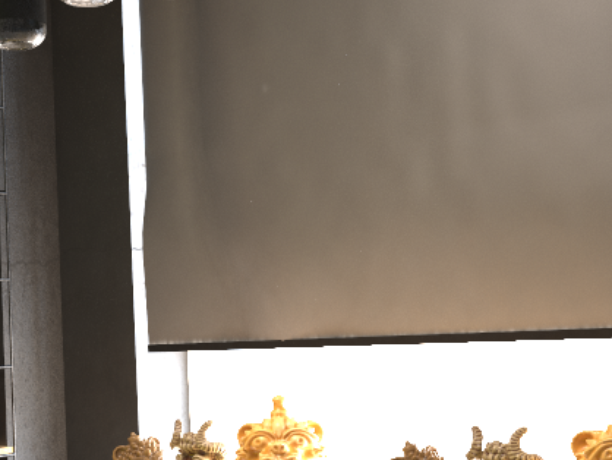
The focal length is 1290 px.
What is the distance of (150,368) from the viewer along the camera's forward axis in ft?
16.5

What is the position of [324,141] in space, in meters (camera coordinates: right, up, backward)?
(0.06, 0.30, -4.42)

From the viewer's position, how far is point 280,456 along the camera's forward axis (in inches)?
142

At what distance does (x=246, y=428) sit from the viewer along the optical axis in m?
3.74

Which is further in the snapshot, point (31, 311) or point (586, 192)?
point (31, 311)

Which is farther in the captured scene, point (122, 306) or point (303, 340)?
point (122, 306)

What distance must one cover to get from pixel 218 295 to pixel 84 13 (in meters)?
1.36

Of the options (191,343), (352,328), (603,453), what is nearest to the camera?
(603,453)

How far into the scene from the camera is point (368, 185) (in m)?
4.29

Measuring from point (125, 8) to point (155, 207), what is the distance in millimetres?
818

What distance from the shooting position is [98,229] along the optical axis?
515 cm

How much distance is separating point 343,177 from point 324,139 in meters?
0.16

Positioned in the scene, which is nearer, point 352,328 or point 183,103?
point 352,328

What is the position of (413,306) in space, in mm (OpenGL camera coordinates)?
(344, -247, -4170)

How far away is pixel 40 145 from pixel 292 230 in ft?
4.45

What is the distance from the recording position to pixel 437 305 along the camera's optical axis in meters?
4.11

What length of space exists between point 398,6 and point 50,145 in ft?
5.82

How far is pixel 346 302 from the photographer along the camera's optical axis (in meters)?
4.35

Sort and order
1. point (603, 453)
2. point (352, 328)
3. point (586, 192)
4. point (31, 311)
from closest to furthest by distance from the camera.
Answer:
point (603, 453) → point (586, 192) → point (352, 328) → point (31, 311)

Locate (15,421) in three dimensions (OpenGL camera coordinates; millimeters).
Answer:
(-1121, -737, -4951)

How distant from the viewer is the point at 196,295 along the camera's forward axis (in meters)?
4.79

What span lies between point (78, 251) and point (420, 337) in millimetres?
1701

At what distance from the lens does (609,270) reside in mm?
3737
